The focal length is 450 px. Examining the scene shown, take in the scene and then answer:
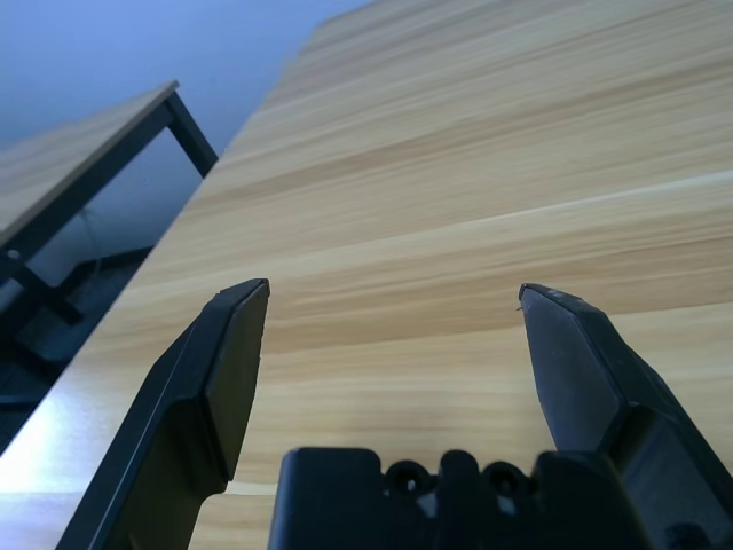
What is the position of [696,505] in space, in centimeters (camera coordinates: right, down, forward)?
(4.6, 3.2, 6.2)

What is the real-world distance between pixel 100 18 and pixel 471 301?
1462 millimetres

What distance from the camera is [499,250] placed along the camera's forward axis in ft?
0.840

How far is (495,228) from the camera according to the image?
0.272 m

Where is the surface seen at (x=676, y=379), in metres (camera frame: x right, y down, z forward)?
(0.117, 0.040, 0.168)

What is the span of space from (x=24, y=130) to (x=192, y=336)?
1945 millimetres

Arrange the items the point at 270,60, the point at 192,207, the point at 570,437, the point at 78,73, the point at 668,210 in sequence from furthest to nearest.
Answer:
the point at 78,73, the point at 270,60, the point at 192,207, the point at 668,210, the point at 570,437

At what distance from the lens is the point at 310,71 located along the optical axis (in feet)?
2.385

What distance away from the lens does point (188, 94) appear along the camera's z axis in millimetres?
1350

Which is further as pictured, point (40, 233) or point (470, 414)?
point (40, 233)

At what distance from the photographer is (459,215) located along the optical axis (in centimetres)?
29.4

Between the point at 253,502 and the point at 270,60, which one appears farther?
the point at 270,60

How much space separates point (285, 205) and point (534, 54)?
28.4 cm

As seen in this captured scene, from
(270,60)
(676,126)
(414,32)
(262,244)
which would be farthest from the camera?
(270,60)

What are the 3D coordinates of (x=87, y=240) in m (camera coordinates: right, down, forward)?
(-1.252, -0.157, 2.021)

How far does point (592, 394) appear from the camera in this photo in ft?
0.269

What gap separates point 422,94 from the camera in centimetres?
47.4

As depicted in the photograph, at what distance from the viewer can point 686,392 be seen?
164 millimetres

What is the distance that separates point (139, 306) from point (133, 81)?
1267mm

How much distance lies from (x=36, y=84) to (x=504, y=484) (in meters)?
1.849

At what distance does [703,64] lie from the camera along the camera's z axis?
31.4cm

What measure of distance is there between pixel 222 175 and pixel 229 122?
3.189 feet
